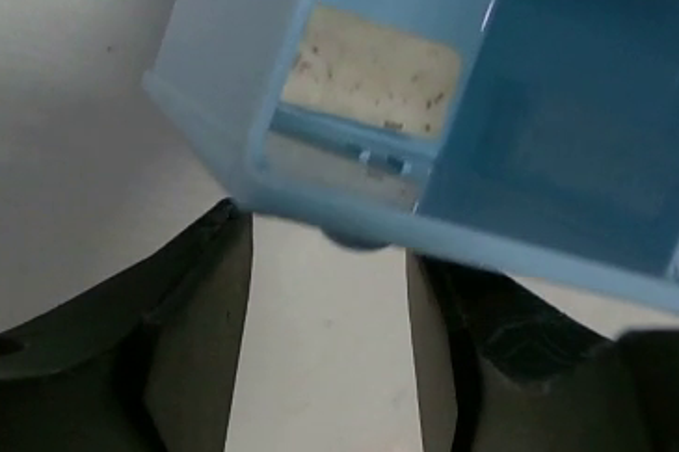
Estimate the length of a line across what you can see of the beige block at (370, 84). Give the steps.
Real span ≈ 2.0 cm
Endpoints: (359, 119), (390, 27)
Apparent span = √((390 - 359)² + (119 - 27)²) = 97 px
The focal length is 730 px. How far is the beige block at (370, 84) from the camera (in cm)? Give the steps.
Distance from the camera = focal length · real span / apparent span = 730 · 2.0 / 97 = 15.1 cm
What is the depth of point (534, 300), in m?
0.093
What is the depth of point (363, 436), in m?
0.286
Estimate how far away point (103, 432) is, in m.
0.065
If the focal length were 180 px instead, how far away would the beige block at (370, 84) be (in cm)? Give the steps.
Distance from the camera = focal length · real span / apparent span = 180 · 2.0 / 97 = 3.7 cm
